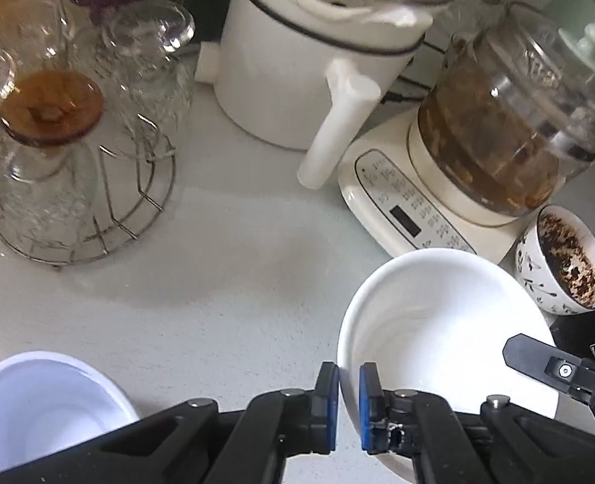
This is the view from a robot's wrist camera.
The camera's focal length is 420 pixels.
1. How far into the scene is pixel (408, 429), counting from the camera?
98 millimetres
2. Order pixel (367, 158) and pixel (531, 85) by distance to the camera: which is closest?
Pixel (531, 85)
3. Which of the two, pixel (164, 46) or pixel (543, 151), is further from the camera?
Pixel (543, 151)
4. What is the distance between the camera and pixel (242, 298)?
311 millimetres
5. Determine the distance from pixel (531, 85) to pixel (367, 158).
159 millimetres
